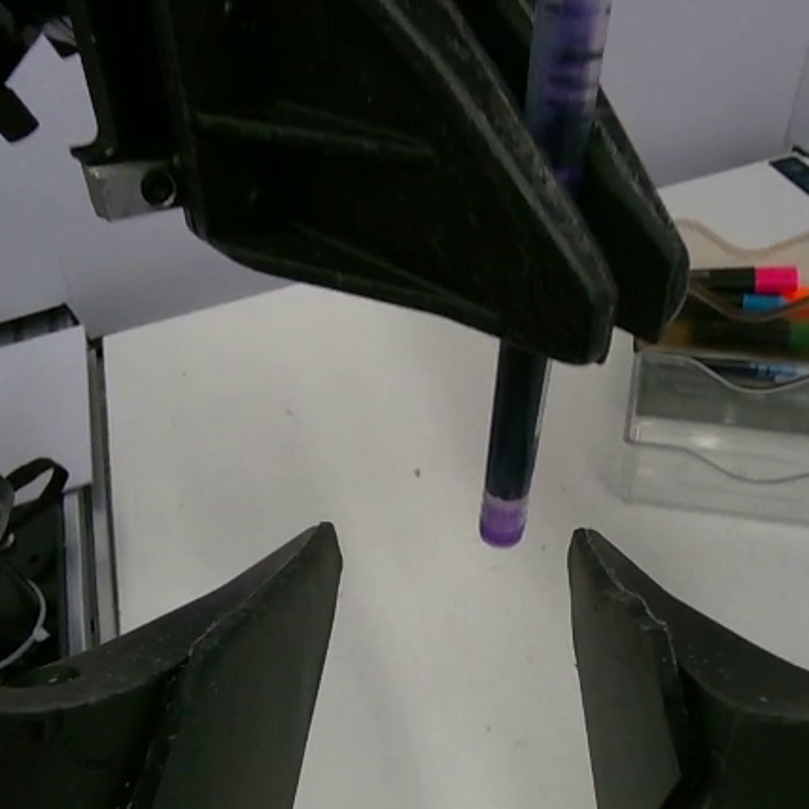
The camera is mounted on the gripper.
finger-to-pen located at column 554, row 127 gap ... 8.1 centimetres
